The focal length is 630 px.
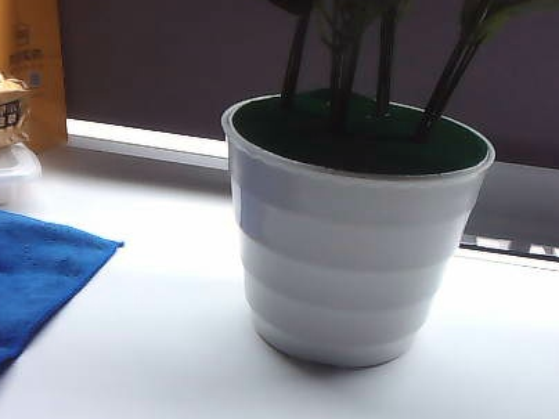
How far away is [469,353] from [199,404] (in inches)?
7.06

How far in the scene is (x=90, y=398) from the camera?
0.35m

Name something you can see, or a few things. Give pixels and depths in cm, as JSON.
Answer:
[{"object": "table", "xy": [552, 405], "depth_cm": 35.7}]

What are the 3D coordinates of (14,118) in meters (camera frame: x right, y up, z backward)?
(-0.225, 0.077, -0.575)

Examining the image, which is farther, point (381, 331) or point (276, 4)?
point (381, 331)

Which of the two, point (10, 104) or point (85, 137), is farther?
point (85, 137)

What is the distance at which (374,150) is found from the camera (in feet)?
1.25

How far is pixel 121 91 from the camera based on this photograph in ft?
2.33

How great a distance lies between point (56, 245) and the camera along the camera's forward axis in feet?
1.60

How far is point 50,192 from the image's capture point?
601 mm

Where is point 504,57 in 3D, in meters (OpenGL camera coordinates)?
(0.218, 0.148, -0.604)

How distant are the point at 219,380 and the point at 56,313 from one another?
0.418 feet

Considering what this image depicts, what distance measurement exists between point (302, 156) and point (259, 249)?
2.40 inches

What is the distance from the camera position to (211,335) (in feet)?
1.34

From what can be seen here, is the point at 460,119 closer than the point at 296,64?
No

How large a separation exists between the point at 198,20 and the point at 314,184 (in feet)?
1.31

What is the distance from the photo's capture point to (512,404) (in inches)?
14.06

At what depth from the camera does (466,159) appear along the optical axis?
0.37 metres
